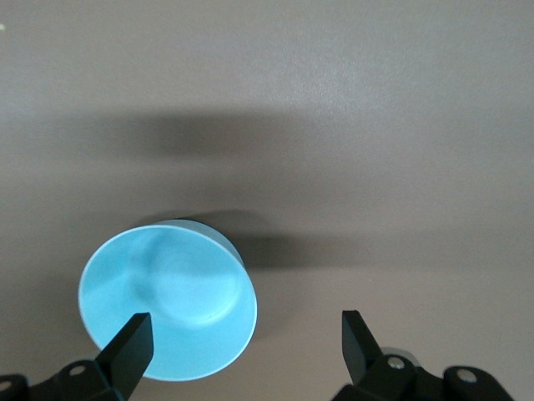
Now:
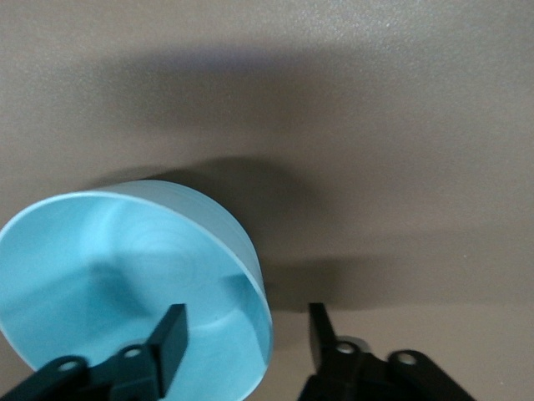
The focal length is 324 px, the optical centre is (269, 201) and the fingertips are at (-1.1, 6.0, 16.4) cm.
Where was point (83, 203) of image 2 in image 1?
[136, 234]
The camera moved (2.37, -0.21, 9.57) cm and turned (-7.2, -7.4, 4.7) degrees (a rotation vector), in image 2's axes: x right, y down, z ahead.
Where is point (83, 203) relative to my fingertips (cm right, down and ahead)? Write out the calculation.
Match in image 1: (136, 234)
Lens distortion: small
With the camera's turn undone = (136, 234) rotated by (7.2, 7.4, -4.7) degrees = (185, 201)
Parallax in x = 185 - 83 = 102 px
Pixels from centre = 185 - 269 = -84 px
Depth = (focal length * move right - pixels from centre * move ahead) / parallax = (324 * 2.37 - (-84) * 9.57) / 102 = (767.88 - (-803.88)) / 102 = 1571.76 / 102 = 15.4 cm
Right of the camera = (x - centre x) * depth / focal length = (83 - 269) * 15.4 / 324 = -8.8 cm
Down from the camera = (y - centre y) * depth / focal length = (203 - 201) * 15.4 / 324 = 0.1 cm
From the fingertips = (right, down, depth) - fingertips = (-8.8, 0.1, 15.4) - (-1.1, 6.0, 16.4) = (-7.7, -5.9, -1.0) cm
Between the fingers? no
